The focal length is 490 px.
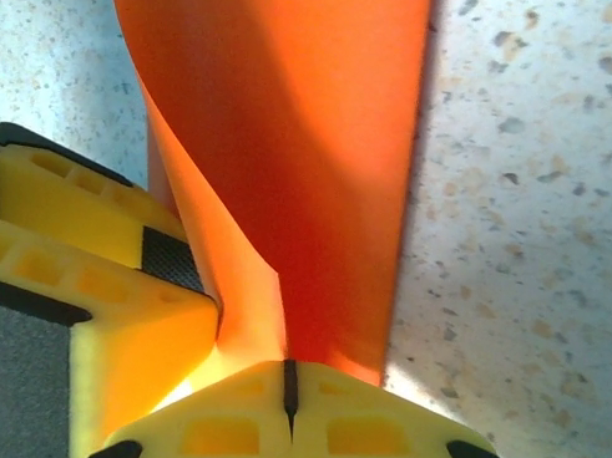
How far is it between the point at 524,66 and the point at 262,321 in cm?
6.8

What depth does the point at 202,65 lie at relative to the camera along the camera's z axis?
0.116m

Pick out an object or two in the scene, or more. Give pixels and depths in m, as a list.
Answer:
- paper plane [309, 90]: 0.097 m

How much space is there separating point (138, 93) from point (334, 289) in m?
0.092

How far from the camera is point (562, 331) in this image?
3.08 inches

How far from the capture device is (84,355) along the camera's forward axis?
83mm

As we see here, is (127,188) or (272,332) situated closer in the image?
(272,332)

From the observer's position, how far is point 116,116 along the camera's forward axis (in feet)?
0.528

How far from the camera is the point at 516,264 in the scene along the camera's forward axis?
0.266ft

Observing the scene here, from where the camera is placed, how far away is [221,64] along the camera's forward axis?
0.113 meters

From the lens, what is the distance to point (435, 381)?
3.79 inches

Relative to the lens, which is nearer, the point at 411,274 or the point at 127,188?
the point at 411,274

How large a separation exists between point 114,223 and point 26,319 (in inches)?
2.05

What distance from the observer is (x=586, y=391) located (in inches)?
3.06

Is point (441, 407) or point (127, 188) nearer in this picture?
point (441, 407)

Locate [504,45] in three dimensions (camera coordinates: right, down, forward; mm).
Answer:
(31, -28, 75)

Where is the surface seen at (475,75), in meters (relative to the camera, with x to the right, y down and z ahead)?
(0.027, -0.025, 0.079)
